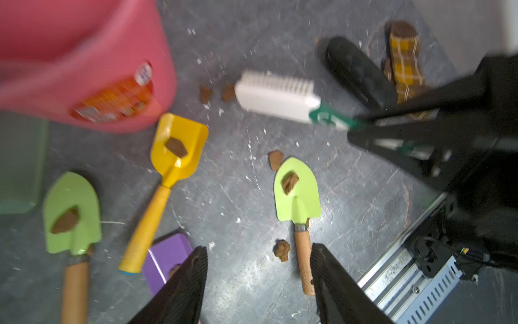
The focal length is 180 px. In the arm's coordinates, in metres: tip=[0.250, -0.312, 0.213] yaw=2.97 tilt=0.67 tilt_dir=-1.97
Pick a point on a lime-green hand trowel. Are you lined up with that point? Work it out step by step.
Lime-green hand trowel: at (297, 206)
Spot straight below the gripper: (237, 212)
Gap right in the picture: about 0.098 m
Gap up in the picture: about 0.008 m
Picture right, in the arm's axes = (cos(yaw), sin(yaw)) = (cos(2.97), sin(2.97)) = (-0.985, 0.171)
Picture up, in the arm's axes = (-sin(yaw), cos(yaw)) = (-0.171, -0.985)
Move = gap right * picture right + gap up * picture up = 0.098 * (-0.985, 0.171) + 0.008 * (-0.171, -0.985) = (-0.098, 0.009) m
New position = tip + move = (0.250, -0.312) + (-0.098, 0.009) = (0.152, -0.303) m
Distance to move = sqrt((-0.098)^2 + 0.009^2) = 0.098 m
Lined up (within 0.02 m)? 0.098 >= 0.02, so no
